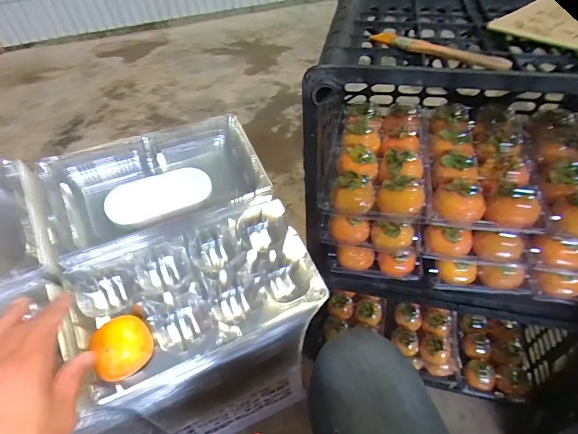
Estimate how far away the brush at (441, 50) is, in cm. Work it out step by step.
Edges: (372, 34), (510, 69)
Real size across the line of sight: about 14.3 cm
Apparent size = sqrt((510 - 372)^2 + (69 - 34)^2) = 142 px
Focal length: about 350 px
Depth = focal length * real size / apparent size = 350 * 14.3 / 142 = 35.2 cm
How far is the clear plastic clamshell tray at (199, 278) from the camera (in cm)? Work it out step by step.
Edges: (62, 352), (324, 284)
Real size across the line of sight: about 33.4 cm
Apparent size = sqrt((324 - 62)^2 + (352 - 284)^2) = 271 px
Depth = focal length * real size / apparent size = 350 * 33.4 / 271 = 43.1 cm
